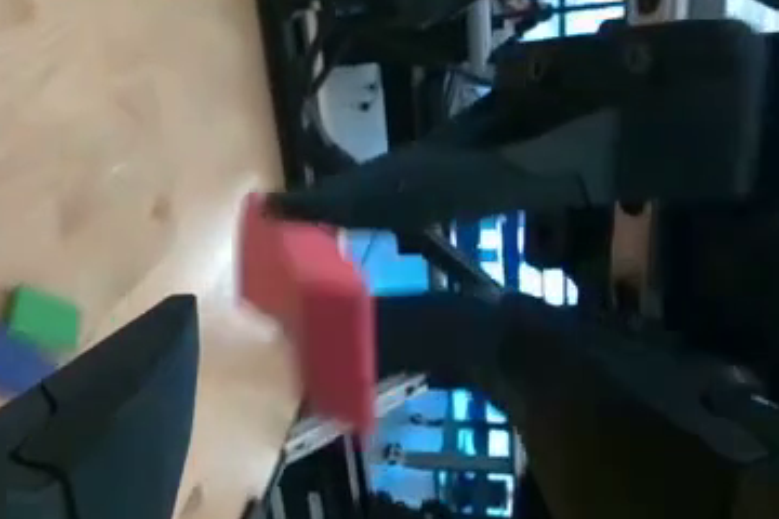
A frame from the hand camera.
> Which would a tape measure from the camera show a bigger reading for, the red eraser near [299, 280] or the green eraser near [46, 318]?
the green eraser
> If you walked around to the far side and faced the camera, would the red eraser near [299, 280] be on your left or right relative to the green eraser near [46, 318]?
left
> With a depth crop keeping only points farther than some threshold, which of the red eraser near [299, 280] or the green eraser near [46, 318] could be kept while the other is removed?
the green eraser
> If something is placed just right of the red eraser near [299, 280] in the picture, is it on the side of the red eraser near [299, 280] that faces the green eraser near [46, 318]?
no
